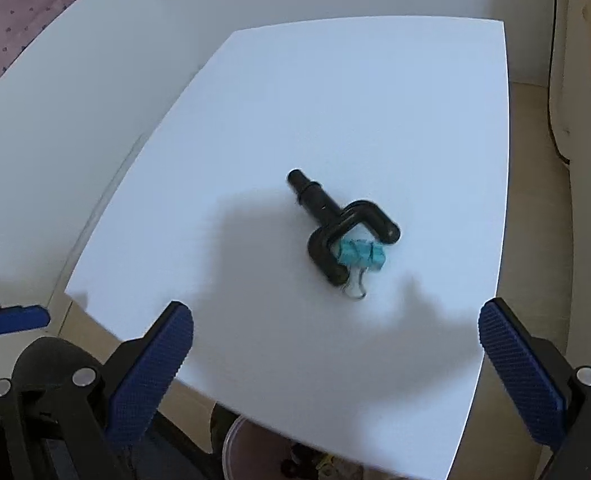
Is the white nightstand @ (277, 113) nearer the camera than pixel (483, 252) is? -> no
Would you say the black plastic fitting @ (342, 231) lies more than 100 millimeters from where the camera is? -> yes
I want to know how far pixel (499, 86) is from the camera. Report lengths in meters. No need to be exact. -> 0.22 meters or so.
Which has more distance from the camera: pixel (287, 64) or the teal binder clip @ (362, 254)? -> That's pixel (287, 64).
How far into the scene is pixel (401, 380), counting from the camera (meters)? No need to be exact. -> The depth is 0.16 meters.
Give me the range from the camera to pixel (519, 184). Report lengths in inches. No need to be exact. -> 26 inches from the camera.
